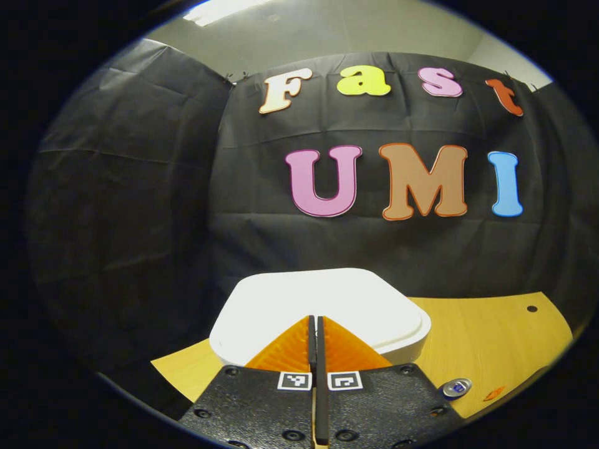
[request] what is distance of the spot at (353, 222) to the camera
Roughly is fine. Tell me briefly.
[reply] It's about 679mm away.
[request] What's the distance from my viewpoint to the spot at (320, 130)? Roughly is fine. Tell me briefly.
[reply] 676mm or so.
[request] what depth is the spot at (404, 178) at
Roughly is fine. Tell me briefly.
[reply] It's about 568mm away.
[request] what is distance of the spot at (486, 203) to the camera
Roughly is fine. Tell me briefly.
[reply] Roughly 442mm from the viewpoint.
[request] need distance the spot at (353, 222) to the spot at (338, 134)
Roughly is fine. Tell me briefly.
[reply] The distance is about 377mm.
[request] How do the spot at (249, 227) and the spot at (462, 260) compare, which is closer to the camera? Tell me briefly.
[reply] Should be the spot at (462, 260).
[request] Let me know whether the spot at (338, 134) is farther from the camera than 270mm. (yes/no)
[reply] Yes
